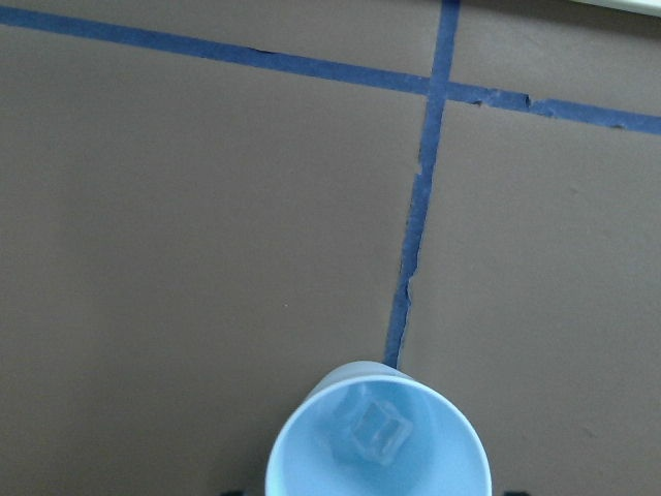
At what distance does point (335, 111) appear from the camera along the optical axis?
0.252m

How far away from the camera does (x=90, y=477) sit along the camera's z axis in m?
0.242

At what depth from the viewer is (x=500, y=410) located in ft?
0.803

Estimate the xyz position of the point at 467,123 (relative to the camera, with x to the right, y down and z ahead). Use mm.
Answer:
(72, -65, 252)

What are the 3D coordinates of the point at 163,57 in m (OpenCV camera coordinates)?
(-0.089, -0.101, 0.254)

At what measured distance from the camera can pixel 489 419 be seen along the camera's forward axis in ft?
0.802

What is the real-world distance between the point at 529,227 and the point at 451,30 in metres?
0.113

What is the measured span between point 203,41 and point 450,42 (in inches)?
5.18

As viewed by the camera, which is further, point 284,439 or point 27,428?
point 27,428

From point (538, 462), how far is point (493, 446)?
0.024 metres

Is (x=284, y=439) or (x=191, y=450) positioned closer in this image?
(x=284, y=439)

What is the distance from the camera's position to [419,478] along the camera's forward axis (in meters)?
0.213

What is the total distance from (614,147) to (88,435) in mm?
312

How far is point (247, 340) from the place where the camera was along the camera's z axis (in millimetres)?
246

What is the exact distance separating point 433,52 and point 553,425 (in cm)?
20.4

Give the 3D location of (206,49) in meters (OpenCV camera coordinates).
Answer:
(-0.067, -0.105, 0.254)

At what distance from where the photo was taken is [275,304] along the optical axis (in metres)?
0.247

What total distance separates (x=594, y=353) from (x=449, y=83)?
0.160 m

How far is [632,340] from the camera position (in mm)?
247

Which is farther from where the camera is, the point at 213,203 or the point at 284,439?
the point at 213,203

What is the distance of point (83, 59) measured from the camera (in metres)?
0.254
